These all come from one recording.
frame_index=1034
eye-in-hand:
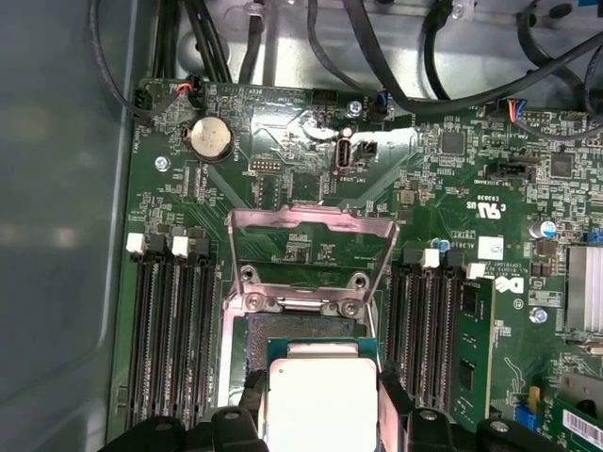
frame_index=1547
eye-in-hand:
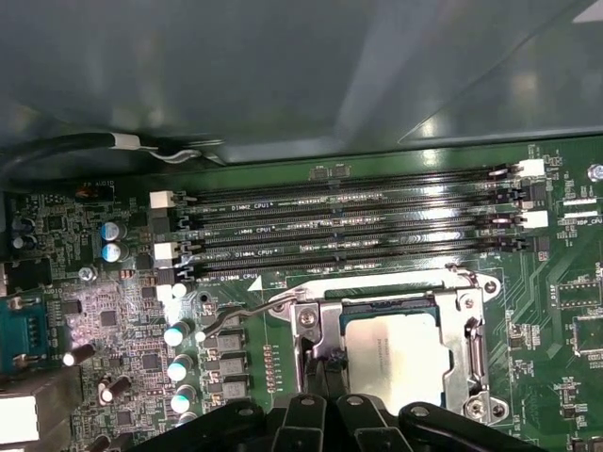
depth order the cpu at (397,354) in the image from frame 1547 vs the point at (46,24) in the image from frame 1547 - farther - The cpu at (397,354) in the image from frame 1547.
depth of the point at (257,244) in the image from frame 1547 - 6.5 inches.
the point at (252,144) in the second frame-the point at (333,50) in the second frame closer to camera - The point at (333,50) in the second frame.
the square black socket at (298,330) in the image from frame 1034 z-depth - 7.2 inches.
